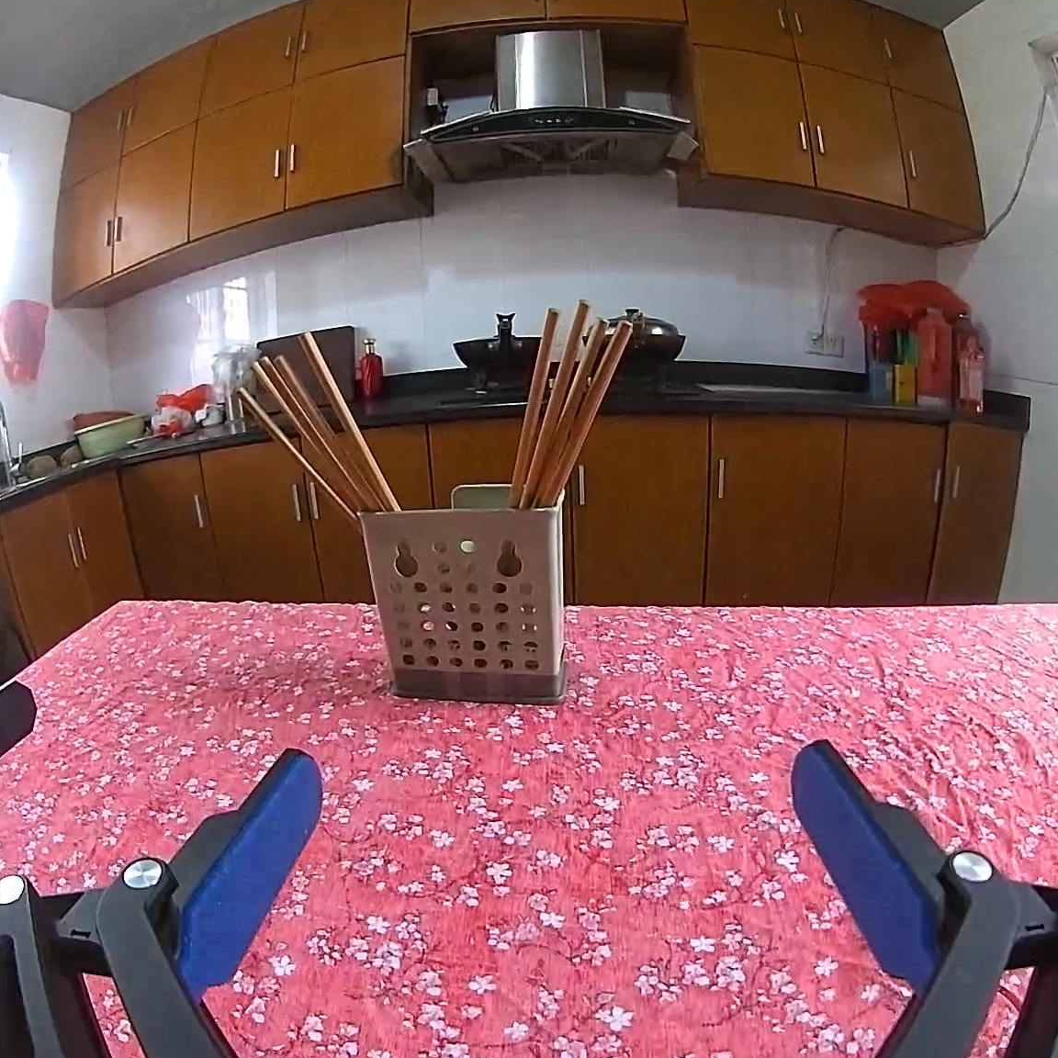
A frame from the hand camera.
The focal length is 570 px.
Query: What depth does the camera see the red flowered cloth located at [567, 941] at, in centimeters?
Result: 21.5
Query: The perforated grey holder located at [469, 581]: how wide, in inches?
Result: 5.1
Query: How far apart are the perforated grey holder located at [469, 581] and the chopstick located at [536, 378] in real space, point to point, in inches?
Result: 5.6
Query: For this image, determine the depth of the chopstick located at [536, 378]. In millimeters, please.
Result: 280
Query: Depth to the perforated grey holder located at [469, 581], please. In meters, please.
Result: 0.365
